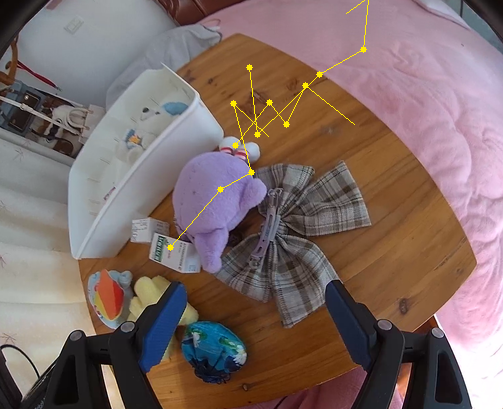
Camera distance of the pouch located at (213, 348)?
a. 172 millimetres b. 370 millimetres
a.
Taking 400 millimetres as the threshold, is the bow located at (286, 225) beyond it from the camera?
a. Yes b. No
b.
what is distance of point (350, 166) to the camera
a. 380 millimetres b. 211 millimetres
b.
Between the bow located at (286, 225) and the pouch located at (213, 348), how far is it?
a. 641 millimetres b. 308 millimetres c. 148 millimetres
c.
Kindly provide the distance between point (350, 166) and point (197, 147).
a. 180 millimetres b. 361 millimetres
a.
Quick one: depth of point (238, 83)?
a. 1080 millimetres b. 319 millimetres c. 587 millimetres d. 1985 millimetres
b.
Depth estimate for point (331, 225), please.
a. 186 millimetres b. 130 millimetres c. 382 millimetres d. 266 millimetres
a.
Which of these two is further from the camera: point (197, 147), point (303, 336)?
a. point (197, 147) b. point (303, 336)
a.
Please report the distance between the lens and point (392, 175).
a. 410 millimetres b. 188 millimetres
b.
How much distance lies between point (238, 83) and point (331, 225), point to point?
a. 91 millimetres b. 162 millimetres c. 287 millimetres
c.
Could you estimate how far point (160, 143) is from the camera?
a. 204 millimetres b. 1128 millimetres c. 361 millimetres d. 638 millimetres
a.
